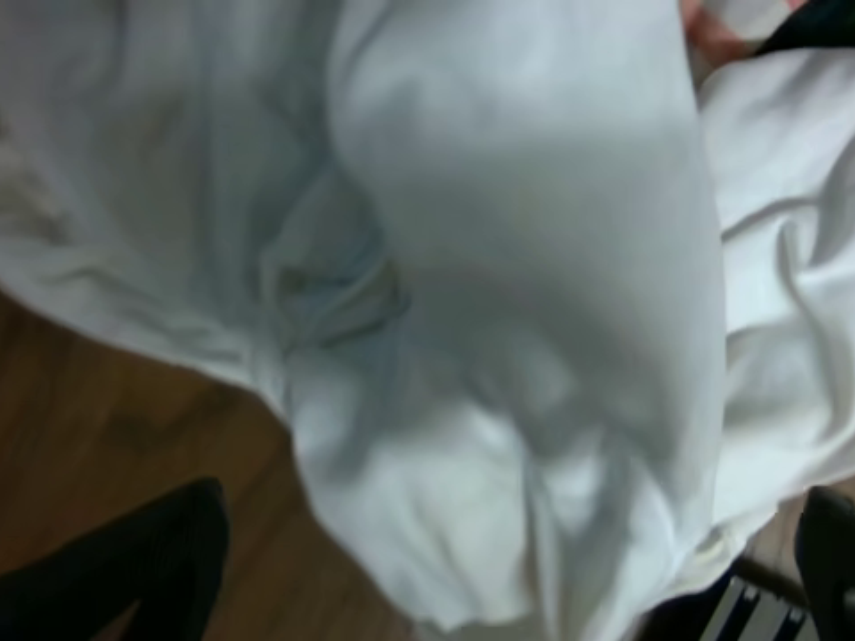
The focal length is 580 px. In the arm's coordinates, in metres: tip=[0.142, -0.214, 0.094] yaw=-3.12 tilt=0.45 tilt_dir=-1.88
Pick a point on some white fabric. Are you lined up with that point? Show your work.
White fabric: pixel (519, 588)
Going straight down, the gripper lands at: (482, 457)
Offset right in the picture ≈ 0.010 m
Offset up in the picture ≈ -0.035 m
Picture right, in the arm's axes = (cos(yaw), sin(yaw)) = (cos(-3.12), sin(-3.12)) = (-1.000, -0.022)
Picture up, in the arm's axes = (-sin(yaw), cos(yaw)) = (0.022, -1.000)
Move = offset right × picture right + offset up × picture up = 0.010 × (-1.000, -0.022) + (-0.035) × (0.022, -1.000) = (-0.011, 0.035) m
Target = tip + move = (0.142, -0.214) + (-0.011, 0.035) = (0.131, -0.179) m
Distance to move = √((-0.011)² + 0.035²) = 0.037 m
Lined up (within 0.02 m)? 0.037 ≥ 0.02, so no
